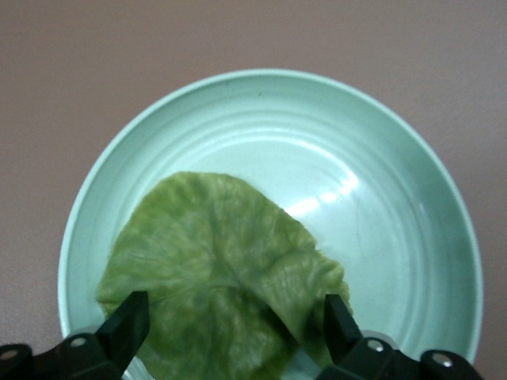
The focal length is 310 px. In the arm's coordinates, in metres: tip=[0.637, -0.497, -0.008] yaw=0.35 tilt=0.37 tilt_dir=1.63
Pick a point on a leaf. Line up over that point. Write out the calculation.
Leaf: at (230, 278)
Where the gripper would land: (236, 309)
Offset right in the picture ≈ -0.004 m
Offset up in the picture ≈ 0.016 m
Picture right, in the arm's axes = (cos(yaw), sin(yaw)) = (cos(0.35), sin(0.35)) = (0.939, 0.343)
Picture up, in the arm's axes = (-sin(yaw), cos(yaw)) = (-0.343, 0.939)
Move = offset right * picture right + offset up * picture up = -0.004 * (0.939, 0.343) + 0.016 * (-0.343, 0.939) = (-0.009, 0.014) m
Target = tip + move = (0.637, -0.497) + (-0.009, 0.014) = (0.628, -0.483) m
Distance to move = sqrt((-0.009)^2 + 0.014^2) = 0.017 m
Lined up to begin with (within 0.02 m)? 0.017 < 0.02, so yes
